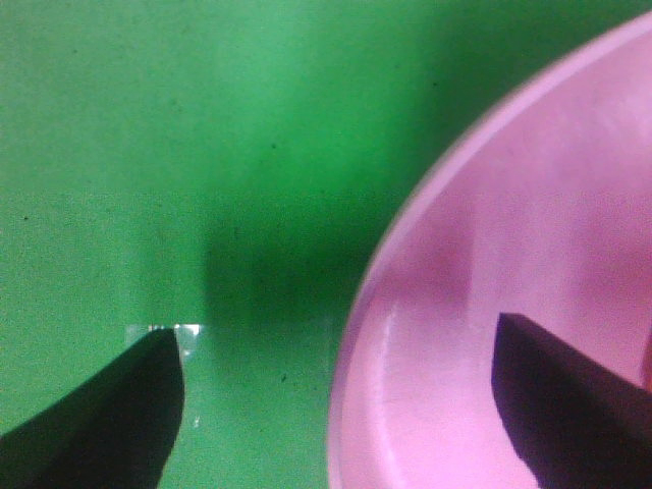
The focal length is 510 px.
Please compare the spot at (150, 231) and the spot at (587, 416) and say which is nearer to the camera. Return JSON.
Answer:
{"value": "spot at (587, 416)"}
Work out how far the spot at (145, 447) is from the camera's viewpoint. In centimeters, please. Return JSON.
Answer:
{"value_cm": 9.9}
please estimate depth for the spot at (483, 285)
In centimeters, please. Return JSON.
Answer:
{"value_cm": 13.5}
